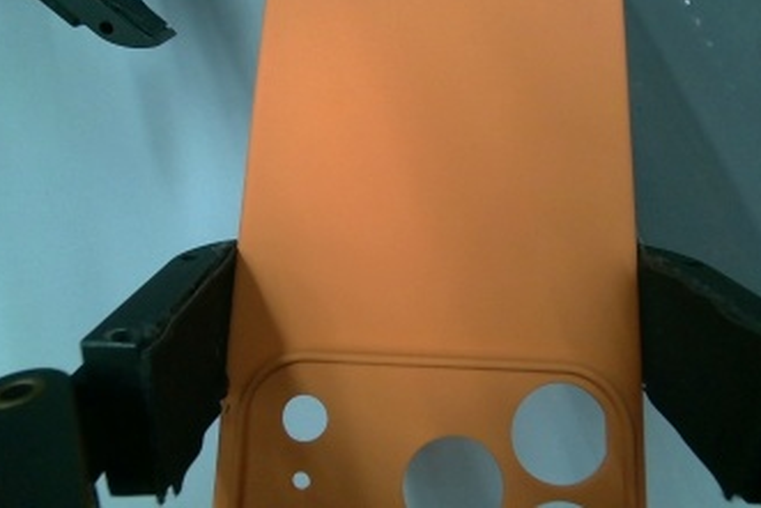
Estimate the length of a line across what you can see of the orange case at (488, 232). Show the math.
Physical span ≈ 6.6 cm
Opposite edges: (242, 232), (633, 232)
Apparent span = 633 - 242 = 391 px
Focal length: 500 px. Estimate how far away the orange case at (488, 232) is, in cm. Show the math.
Distance = focal length * physical span / apparent span = 500 * 6.6 / 391 = 8.4 cm
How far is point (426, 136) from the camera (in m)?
0.09
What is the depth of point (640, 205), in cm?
17.2
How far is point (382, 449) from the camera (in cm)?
7.5
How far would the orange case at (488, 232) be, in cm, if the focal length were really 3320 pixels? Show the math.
Distance = focal length * physical span / apparent span = 3320 * 6.6 / 391 = 56.0 cm
